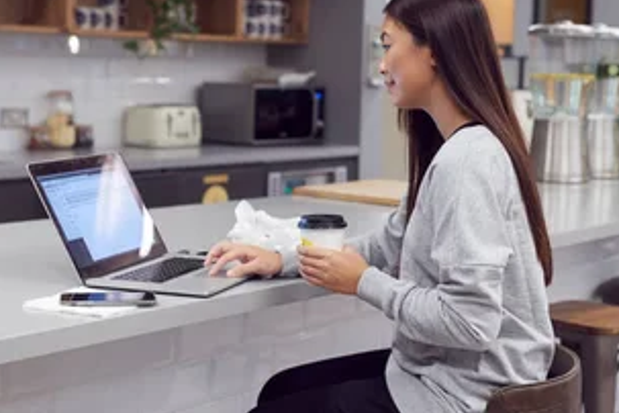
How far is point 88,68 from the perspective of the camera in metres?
5.58

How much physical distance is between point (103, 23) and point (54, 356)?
339 cm

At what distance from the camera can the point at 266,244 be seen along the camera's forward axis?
2291mm

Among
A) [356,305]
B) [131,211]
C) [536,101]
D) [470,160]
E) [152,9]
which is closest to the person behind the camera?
[470,160]

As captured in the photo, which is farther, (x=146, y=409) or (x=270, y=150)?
(x=270, y=150)

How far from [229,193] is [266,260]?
3034mm

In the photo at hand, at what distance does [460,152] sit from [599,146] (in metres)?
2.55

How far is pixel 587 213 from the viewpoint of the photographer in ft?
11.1

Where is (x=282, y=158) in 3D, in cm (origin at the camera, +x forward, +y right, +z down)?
(546, -12, -23)

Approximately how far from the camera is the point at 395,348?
6.90ft

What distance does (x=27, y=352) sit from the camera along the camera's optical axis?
5.81 ft

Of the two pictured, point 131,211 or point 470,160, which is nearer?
point 470,160

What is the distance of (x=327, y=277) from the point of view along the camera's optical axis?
2109 mm

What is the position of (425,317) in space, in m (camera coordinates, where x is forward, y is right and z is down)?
(1.93, 0.20, 0.19)

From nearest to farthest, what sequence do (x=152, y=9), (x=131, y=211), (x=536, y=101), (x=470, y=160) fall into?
1. (x=470, y=160)
2. (x=131, y=211)
3. (x=536, y=101)
4. (x=152, y=9)

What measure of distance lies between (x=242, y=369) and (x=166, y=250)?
0.37 metres

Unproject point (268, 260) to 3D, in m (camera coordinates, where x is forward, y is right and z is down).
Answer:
(2.23, -0.08, 0.10)

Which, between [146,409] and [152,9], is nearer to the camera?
[146,409]

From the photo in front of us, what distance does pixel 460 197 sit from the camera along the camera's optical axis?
191 centimetres

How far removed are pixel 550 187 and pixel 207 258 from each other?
210 centimetres

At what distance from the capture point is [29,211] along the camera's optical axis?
4559 millimetres

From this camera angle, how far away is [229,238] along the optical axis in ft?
7.98

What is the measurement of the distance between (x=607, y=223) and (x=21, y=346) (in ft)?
6.33
